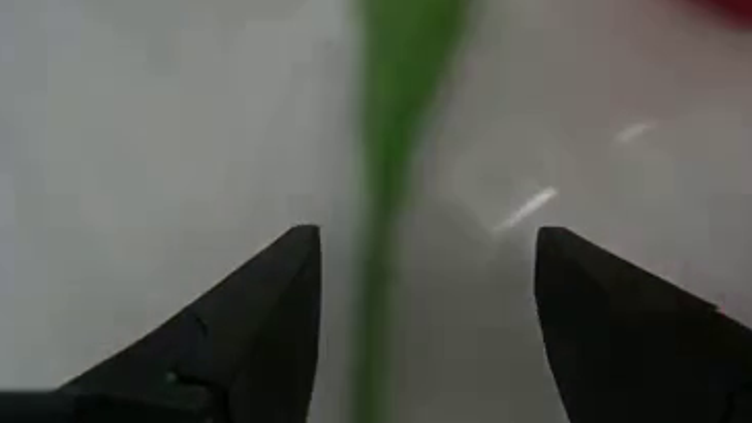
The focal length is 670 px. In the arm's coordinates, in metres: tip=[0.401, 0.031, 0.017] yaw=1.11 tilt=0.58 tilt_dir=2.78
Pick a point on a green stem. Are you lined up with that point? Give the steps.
Green stem: pixel (395, 118)
Spot straight below the gripper: (443, 263)
Gap right in the image ≈ -0.008 m
Gap up in the image ≈ 0.026 m
Image right, in the arm's axes = (cos(yaw), sin(yaw)) = (cos(1.11), sin(1.11)) = (0.445, 0.896)
Image up, in the arm's axes = (-sin(yaw), cos(yaw)) = (-0.896, 0.445)
Move = gap right * image right + gap up * image up = -0.008 * (0.445, 0.896) + 0.026 * (-0.896, 0.445) = (-0.027, 0.004) m
Target = tip + move = (0.401, 0.031) + (-0.027, 0.004) = (0.374, 0.035) m
Length of the move = sqrt((-0.027)^2 + 0.004^2) = 0.027 m
Lined up (within 0.02 m)? 0.027 >= 0.02, so no
